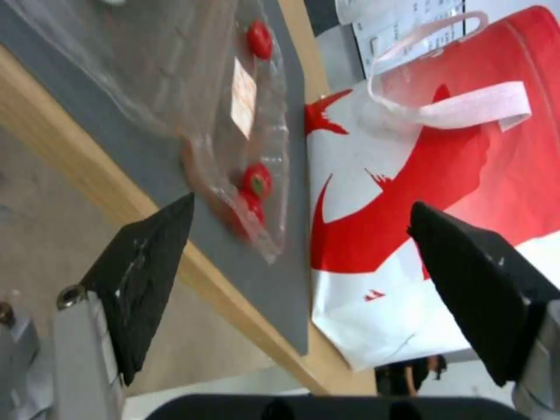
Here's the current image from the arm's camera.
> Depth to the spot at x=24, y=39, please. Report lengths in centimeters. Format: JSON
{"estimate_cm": 10.2}
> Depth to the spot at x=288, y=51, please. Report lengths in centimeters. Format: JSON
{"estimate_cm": 44.8}
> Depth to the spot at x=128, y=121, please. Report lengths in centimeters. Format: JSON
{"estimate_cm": 13.7}
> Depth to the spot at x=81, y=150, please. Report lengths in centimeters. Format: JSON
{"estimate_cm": 11.6}
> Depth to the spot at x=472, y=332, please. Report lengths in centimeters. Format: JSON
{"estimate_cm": 8.9}
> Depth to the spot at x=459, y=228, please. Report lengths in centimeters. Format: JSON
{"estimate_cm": 9.4}
